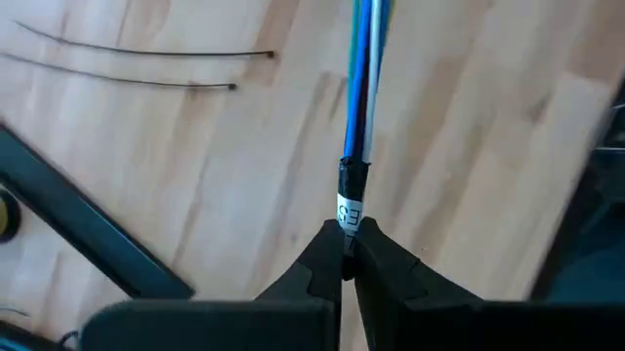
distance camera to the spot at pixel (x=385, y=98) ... 32.3 cm
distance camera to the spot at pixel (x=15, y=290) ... 37.7 cm
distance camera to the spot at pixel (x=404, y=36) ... 31.6 cm
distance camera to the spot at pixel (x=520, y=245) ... 32.2 cm
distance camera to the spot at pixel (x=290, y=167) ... 33.7 cm
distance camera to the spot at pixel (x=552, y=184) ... 31.4 cm
